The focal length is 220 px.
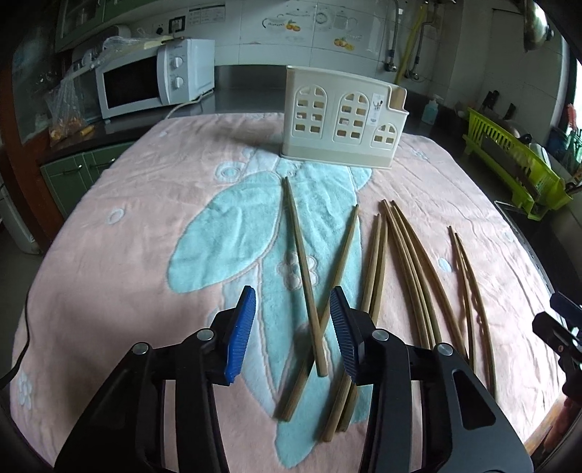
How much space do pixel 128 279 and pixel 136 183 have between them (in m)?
0.170

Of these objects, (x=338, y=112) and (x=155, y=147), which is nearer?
(x=338, y=112)

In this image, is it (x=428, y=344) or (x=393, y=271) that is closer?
(x=428, y=344)

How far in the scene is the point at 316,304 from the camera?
17.8cm

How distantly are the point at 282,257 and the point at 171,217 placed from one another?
135mm

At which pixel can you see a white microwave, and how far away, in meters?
(153, 78), 0.516 meters

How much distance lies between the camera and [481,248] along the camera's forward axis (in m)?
0.243

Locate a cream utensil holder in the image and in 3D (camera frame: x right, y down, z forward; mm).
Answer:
[344,118], at (74, -168, 288)

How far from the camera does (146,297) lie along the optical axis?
15.8cm

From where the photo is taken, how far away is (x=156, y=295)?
0.162m

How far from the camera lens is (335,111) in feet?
0.919

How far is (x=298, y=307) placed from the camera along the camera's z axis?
175 millimetres

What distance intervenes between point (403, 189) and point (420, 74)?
3.374 feet

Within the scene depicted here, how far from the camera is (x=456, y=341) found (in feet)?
0.502

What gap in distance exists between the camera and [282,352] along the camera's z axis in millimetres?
148

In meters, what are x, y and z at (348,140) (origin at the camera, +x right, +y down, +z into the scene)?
(0.084, -0.144, 0.315)

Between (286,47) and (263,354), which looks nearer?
(263,354)

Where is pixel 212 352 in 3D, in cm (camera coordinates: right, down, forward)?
(-2.9, 4.3, 7.0)

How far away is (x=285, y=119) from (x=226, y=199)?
0.153 m
